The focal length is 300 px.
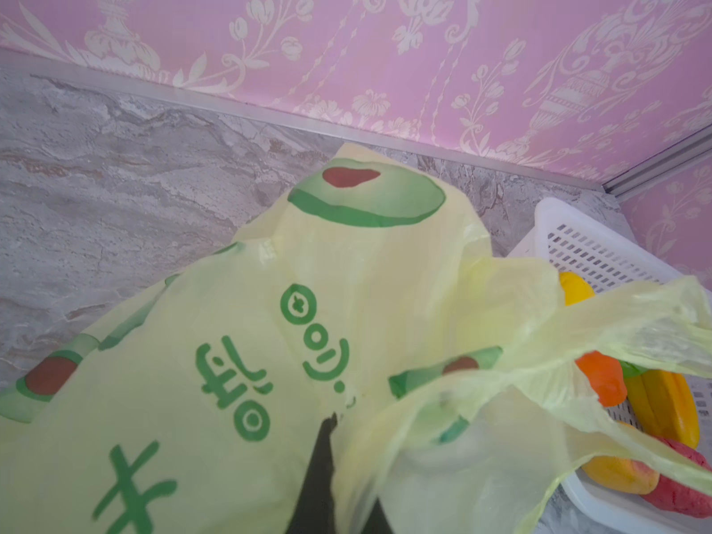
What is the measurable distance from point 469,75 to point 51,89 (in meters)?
0.446

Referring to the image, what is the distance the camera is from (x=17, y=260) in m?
0.207

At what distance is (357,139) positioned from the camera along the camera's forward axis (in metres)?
0.398

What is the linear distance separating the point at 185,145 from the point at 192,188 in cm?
4.9

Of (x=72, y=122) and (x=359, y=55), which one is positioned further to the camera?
(x=359, y=55)

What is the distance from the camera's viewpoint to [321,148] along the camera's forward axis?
36.6 centimetres

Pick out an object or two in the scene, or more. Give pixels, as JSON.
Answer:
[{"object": "bag", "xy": [192, 370]}]

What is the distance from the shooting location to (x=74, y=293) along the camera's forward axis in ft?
0.703

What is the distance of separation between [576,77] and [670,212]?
1.296 feet

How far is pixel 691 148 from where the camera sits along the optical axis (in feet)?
1.845

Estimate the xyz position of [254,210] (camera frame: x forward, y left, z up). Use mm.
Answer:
(300, 105, 54)

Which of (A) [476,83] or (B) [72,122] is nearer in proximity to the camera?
(B) [72,122]

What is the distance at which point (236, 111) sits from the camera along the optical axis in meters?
0.336

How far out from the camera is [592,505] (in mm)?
209

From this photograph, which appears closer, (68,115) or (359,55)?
(68,115)

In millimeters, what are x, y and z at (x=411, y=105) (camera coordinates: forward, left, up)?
(406, -74, 204)

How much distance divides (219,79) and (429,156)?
292mm

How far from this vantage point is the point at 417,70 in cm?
36.3
